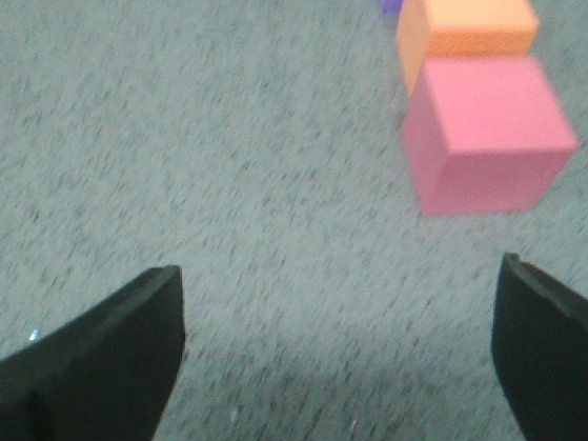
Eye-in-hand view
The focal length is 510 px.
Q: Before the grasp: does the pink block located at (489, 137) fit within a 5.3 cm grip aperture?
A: no
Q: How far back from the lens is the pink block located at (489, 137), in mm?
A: 229
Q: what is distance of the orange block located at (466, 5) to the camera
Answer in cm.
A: 27.9
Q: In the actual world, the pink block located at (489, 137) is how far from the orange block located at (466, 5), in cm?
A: 9.0
